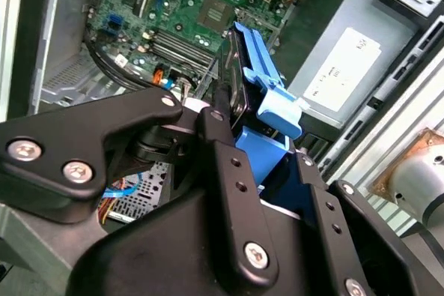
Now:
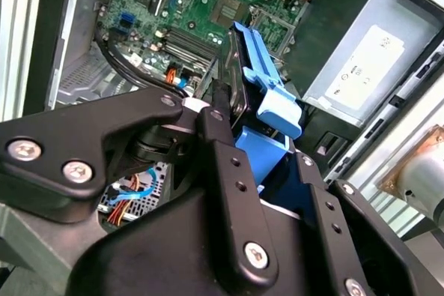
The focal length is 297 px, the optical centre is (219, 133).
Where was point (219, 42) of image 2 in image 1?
[206, 43]
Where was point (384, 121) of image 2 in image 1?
[363, 122]
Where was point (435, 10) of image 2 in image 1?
[409, 12]
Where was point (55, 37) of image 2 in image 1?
[37, 36]
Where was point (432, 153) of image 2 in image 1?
[422, 156]
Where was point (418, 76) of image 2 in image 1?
[395, 77]
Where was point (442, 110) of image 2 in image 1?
[432, 113]
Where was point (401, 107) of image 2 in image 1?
[379, 109]
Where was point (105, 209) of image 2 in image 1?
hidden
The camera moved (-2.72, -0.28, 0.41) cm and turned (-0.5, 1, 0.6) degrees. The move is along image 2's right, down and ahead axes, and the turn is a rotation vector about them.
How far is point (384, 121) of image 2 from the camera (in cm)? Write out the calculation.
Same point in image 1: (363, 122)
Lens distortion: small
Corrected for the turn = (363, 122) rotated by (0.5, -1, -0.6) degrees = (357, 118)
Shift in x = 357 - 384 = -27 px
Pixels from centre = 357 - 219 = 138 px
Depth = (focal length · move right - pixels from centre · move ahead) / shift = (297 · (-2.72) - 138 · 0.41) / (-27) = (-807.84 - 56.58) / (-27) = -864.42 / (-27) = 32.0 cm
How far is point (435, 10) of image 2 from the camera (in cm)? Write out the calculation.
Same point in image 1: (409, 12)
Lens distortion: small
Corrected for the turn = (409, 12) rotated by (0.5, -1, -0.6) degrees = (401, 8)
Shift in x = 401 - 435 = -34 px
Pixels from centre = 401 - 219 = 182 px
Depth = (focal length · move right - pixels from centre · move ahead) / shift = (297 · (-2.72) - 182 · 0.41) / (-34) = (-807.84 - 74.62) / (-34) = -882.46 / (-34) = 26.0 cm
